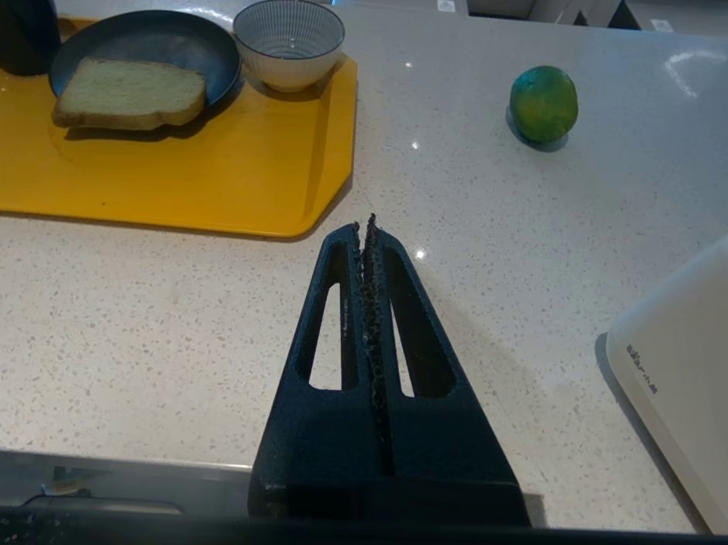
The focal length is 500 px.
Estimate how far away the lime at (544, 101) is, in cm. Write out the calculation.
Physical size ≈ 7.5 cm
Endpoints: (544, 66), (544, 142)
Apparent size = 142 − 66 = 76 px
Depth = focal length × physical size ÷ apparent size = 500 × 7.5 ÷ 76 = 49.3 cm
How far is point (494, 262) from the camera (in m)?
0.43
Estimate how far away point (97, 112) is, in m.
0.46
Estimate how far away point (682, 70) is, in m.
0.62
